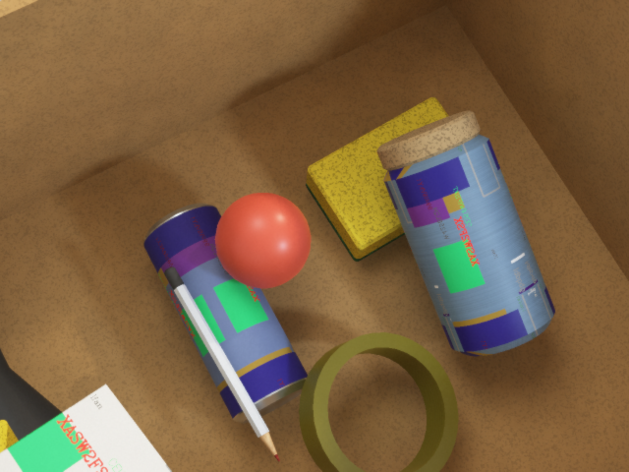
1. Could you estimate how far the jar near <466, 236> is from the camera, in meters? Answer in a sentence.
I'd estimate 0.546 metres.
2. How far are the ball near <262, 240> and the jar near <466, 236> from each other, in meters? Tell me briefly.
approx 0.118 metres
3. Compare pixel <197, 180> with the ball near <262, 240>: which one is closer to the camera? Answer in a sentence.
The closer one is the ball near <262, 240>.
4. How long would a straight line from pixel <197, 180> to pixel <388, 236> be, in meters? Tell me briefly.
Around 0.138 metres, point to point.
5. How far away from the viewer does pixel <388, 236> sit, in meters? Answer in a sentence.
It's 0.610 metres away.
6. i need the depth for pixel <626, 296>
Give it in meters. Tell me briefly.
0.631 metres or so.
